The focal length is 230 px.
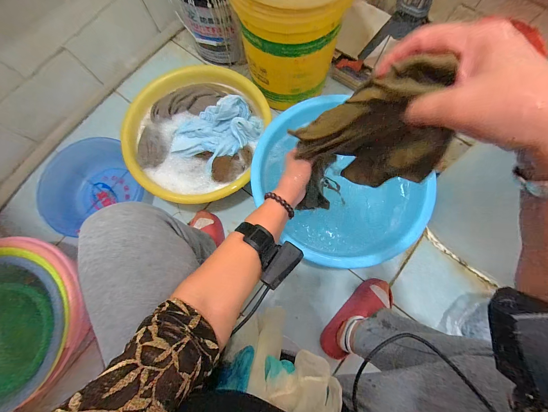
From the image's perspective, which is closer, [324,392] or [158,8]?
[324,392]

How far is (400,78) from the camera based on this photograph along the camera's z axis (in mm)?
182

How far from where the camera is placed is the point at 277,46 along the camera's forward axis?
0.612 m

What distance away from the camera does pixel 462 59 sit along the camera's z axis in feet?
0.530

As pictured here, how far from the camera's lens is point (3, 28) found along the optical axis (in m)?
0.626

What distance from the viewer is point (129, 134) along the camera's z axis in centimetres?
66.9

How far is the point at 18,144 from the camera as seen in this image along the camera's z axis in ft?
2.430

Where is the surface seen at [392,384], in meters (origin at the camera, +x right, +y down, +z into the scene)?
(0.172, 0.257, 0.335)

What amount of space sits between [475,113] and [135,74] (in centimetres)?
113.1

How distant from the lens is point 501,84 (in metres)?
0.143

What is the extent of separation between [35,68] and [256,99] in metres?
0.713

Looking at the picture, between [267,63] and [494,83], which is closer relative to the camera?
[494,83]

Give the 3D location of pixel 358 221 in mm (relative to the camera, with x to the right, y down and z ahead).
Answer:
(227, 42, 620)

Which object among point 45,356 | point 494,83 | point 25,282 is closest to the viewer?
point 494,83

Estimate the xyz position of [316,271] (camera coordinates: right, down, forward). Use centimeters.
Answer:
(13.0, 19.8, 70.3)

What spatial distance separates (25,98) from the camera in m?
0.713

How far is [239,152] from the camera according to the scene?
0.663m

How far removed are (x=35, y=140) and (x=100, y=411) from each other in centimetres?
97.7

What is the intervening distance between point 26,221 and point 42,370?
57.1cm

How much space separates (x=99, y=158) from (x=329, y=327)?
0.911 m

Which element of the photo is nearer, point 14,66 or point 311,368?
point 311,368

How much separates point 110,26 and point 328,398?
1.172 metres

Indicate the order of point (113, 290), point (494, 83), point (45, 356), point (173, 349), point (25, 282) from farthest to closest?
point (25, 282), point (45, 356), point (113, 290), point (173, 349), point (494, 83)
